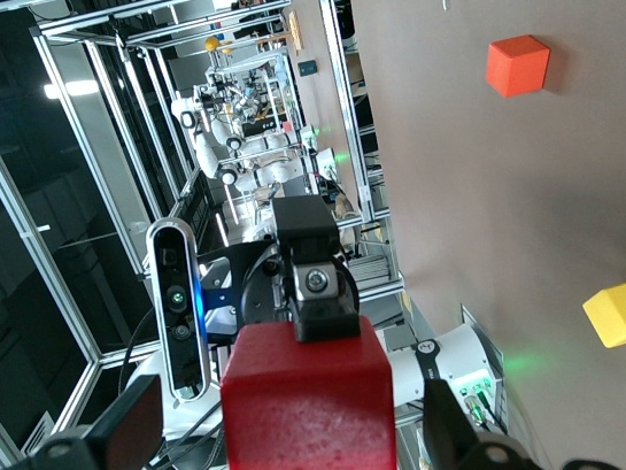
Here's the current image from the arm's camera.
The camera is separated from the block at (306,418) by 5.9 in.
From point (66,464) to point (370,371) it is 3.5 in.
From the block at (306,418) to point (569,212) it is 19.7 in.
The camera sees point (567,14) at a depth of 17.3 in.
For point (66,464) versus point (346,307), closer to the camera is point (66,464).
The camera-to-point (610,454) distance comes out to 22.9 in.
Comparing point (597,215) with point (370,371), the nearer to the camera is point (370,371).
